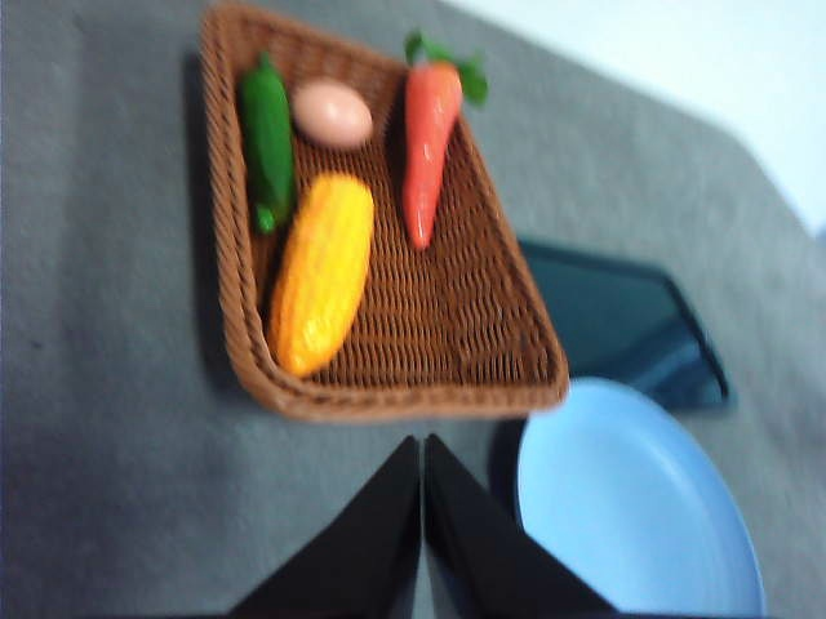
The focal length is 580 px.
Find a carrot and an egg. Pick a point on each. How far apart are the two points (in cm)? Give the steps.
Carrot: pixel (430, 143), depth ≈ 44.3 cm
Egg: pixel (333, 114), depth ≈ 42.8 cm
Offset across the image ≈ 7.3 cm
Depth offset = 44.3 - 42.8 = 1.5 cm
Straight-line distance = sqrt(offset across the image^2 + depth offset^2) = sqrt(7.3^2 + 1.5^2) = 7.5 cm
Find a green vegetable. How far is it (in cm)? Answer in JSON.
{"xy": [269, 134], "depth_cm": 37.1}
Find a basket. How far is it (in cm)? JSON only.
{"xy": [452, 350], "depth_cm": 39.9}
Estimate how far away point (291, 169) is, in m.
0.366
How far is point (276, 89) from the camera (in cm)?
39.9
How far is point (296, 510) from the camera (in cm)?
29.5
